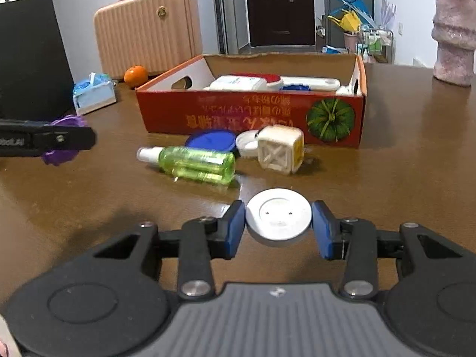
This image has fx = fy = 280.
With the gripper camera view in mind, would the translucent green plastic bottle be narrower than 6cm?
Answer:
yep
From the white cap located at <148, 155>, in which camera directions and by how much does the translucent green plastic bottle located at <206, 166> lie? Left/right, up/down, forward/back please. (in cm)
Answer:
right by 8.1cm, down by 0.8cm and back by 2.6cm
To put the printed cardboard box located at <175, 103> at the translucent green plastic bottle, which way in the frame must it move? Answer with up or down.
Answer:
down
